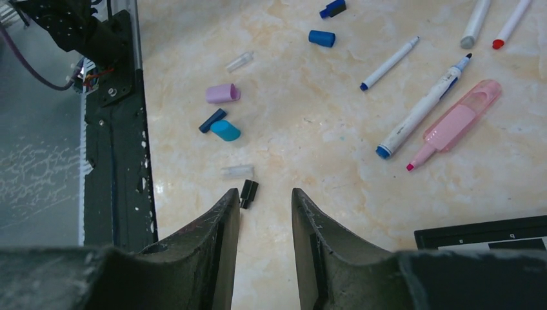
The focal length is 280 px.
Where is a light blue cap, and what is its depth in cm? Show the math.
Pixel: (225, 131)
Edge pixels: (214, 122), (236, 139)
Size in pixels = √((236 − 214)² + (139 − 122)²) = 28 px
Real size ≈ 3.4 cm
Depth = focal length × real size ÷ size in pixels = 280 × 3.4 ÷ 28 = 34.0 cm
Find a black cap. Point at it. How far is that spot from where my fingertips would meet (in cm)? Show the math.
Where the fingertips would meet: at (266, 195), depth ≈ 14.9 cm
Black cap: at (248, 193), depth ≈ 31.8 cm
Forward = object depth − fingertip depth = 31.8 − 14.9 = 16.9 cm
Right of the fingertips ≈ -2.4 cm
Down from the fingertips ≈ 2.1 cm
Total distance = √(forward² + right² + down²) = √(16.9² + (-2.4)² + 2.1²) = 17.2 cm
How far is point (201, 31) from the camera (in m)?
0.442
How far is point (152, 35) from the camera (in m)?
0.484
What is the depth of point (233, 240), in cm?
11.3
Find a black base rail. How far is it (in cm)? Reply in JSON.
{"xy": [115, 130], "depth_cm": 43.8}
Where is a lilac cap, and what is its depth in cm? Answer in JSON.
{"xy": [222, 93], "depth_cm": 36.6}
